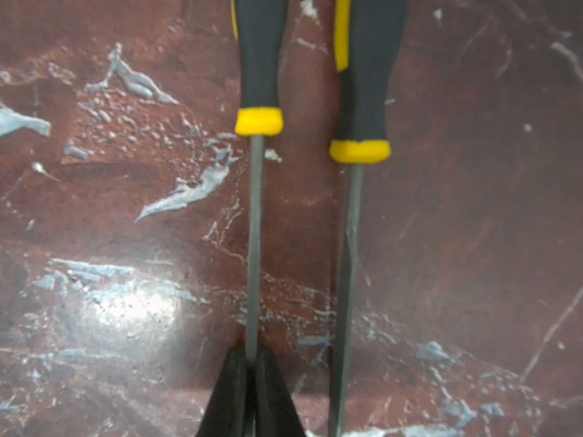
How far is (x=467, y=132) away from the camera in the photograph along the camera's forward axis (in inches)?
3.63

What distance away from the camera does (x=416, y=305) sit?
10.3 cm

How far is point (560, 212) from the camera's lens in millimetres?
102

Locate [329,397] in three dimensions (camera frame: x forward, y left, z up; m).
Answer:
(0.107, -0.013, -0.061)

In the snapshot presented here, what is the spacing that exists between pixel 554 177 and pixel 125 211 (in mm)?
137

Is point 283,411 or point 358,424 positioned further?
point 358,424

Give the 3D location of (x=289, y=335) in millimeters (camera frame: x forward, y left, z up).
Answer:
(99, 1, -38)

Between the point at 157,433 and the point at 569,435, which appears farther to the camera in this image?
the point at 569,435

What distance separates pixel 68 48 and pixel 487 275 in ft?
0.491

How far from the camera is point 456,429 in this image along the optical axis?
0.384ft

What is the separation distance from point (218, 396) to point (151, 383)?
0.044m

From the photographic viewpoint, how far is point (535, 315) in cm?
11.0

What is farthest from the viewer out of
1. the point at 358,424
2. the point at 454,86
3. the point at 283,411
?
the point at 358,424

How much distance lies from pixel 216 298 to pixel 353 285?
4.6 cm

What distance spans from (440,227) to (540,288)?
0.041 meters

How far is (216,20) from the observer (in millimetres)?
74

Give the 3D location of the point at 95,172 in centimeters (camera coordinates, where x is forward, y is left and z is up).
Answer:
(7.8, 6.3, 1.4)

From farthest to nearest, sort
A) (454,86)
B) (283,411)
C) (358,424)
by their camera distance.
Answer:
(358,424)
(454,86)
(283,411)

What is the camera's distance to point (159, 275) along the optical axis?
0.289ft

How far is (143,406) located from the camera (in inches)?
3.86

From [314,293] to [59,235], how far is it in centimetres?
8.8

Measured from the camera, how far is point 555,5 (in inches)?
3.45

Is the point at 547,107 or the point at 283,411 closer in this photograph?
the point at 283,411
